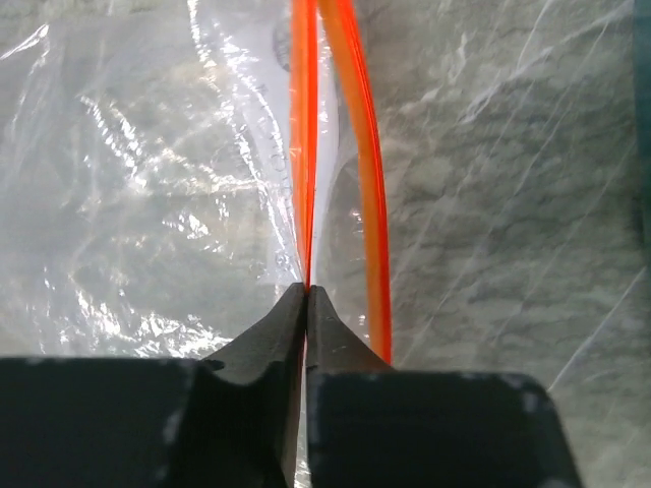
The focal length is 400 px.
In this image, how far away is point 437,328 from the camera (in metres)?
0.219

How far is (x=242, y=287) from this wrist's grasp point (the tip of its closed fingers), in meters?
0.093

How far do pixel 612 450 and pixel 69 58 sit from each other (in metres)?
0.367

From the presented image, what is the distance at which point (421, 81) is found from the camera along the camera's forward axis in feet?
0.588

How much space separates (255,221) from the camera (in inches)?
8.53

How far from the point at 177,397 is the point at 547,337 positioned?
22.3cm

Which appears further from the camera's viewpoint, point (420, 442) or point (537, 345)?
point (537, 345)

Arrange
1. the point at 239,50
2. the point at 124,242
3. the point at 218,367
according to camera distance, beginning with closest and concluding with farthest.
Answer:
the point at 218,367
the point at 239,50
the point at 124,242

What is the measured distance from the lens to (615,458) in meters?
0.227

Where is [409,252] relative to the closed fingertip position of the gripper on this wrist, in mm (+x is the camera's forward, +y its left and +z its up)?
(58, -50, 15)

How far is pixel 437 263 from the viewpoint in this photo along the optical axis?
8.14 inches

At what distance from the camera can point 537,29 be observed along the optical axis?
16.5cm

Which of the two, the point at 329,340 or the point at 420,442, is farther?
the point at 329,340

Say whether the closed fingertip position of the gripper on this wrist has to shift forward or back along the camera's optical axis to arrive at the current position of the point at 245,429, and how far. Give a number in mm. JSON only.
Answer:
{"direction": "back", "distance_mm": 97}

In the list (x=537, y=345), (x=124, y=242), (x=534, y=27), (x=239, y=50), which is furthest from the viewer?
(x=124, y=242)

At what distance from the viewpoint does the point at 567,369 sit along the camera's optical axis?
0.214 m

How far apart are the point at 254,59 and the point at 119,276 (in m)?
0.153

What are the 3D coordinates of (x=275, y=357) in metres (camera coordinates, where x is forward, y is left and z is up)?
(0.081, 0.010, -0.023)

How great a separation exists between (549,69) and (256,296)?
0.183 m

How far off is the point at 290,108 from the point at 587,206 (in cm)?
14.8

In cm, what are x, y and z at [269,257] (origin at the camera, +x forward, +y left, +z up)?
(22.3, 3.1, -0.6)

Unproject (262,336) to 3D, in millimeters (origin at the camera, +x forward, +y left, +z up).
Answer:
(94, 14, -21)

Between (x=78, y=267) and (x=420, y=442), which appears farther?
(x=78, y=267)

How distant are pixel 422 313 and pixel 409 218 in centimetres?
5.5

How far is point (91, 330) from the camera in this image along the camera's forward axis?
0.265m

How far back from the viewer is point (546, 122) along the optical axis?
0.176 metres

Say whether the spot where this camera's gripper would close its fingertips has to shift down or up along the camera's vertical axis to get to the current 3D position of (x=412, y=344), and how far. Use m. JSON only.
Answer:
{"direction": "down", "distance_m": 0.038}
